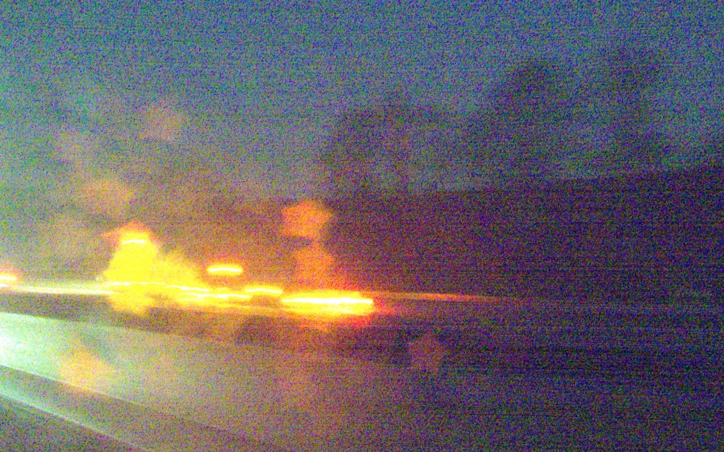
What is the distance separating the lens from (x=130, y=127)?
1722 millimetres

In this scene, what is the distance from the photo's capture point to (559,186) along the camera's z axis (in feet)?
119

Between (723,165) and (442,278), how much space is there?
15.6 meters

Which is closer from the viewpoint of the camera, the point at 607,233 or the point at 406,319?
the point at 406,319

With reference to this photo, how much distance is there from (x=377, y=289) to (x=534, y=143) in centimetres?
1576

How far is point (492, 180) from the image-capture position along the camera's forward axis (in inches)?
1677

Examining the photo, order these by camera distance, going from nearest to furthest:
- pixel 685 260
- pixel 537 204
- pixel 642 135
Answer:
pixel 685 260
pixel 642 135
pixel 537 204

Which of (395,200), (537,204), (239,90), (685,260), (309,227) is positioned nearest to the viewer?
(239,90)

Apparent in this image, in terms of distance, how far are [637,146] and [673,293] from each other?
1026cm

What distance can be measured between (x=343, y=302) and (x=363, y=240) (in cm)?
1787

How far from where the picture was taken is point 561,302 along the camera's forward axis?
25388mm

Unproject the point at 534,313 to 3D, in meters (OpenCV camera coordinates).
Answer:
(8.00, 3.96, 27.15)

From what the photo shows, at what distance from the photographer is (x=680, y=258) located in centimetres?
2839

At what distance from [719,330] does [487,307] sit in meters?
11.0

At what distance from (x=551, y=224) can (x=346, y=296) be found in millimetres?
14455

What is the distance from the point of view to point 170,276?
36265 millimetres

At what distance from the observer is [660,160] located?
33.0 meters

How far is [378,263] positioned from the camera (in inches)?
1573

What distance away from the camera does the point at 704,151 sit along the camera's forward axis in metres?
35.0

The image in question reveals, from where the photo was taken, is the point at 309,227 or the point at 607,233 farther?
the point at 309,227

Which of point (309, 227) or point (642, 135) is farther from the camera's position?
point (309, 227)

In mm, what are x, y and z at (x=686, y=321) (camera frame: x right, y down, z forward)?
(12342, 3571, 22374)

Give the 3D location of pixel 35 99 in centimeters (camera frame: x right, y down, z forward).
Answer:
(-79, -30, 141)
